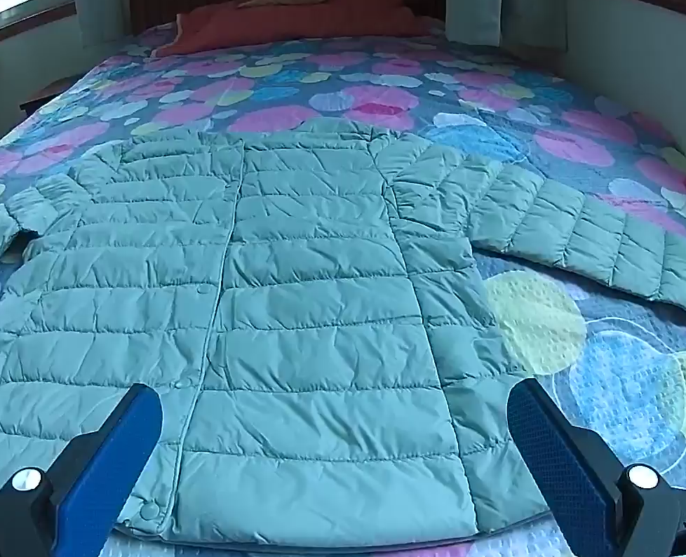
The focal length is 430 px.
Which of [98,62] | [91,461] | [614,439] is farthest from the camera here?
[98,62]

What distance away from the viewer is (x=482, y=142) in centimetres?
58.4

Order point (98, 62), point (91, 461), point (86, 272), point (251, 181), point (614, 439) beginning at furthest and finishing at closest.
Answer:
point (98, 62) → point (251, 181) → point (86, 272) → point (614, 439) → point (91, 461)

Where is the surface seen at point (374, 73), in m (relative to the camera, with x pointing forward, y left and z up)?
(0.880, -0.072, 0.457)

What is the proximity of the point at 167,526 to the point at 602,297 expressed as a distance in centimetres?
37.8

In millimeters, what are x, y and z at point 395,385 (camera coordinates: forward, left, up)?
(264, -33, -67)

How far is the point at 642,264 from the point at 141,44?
1.896 meters

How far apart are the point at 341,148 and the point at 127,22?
1740 mm

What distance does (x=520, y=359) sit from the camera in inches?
11.79

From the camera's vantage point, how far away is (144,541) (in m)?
0.179

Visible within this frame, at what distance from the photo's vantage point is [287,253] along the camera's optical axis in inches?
14.22

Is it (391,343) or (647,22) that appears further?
(647,22)

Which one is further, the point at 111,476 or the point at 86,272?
the point at 86,272

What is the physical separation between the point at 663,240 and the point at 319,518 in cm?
44.4

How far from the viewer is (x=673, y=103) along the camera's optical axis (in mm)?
607

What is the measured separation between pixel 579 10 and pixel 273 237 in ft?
3.376

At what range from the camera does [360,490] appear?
20.4cm

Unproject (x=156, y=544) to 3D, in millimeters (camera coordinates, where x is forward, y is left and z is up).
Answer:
(179, 97, -141)

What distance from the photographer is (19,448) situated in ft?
0.635

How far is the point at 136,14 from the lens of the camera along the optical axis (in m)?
1.553

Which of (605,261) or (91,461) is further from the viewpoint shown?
(605,261)

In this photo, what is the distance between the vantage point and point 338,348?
28.5 cm

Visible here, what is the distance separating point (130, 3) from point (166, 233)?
186.2 cm
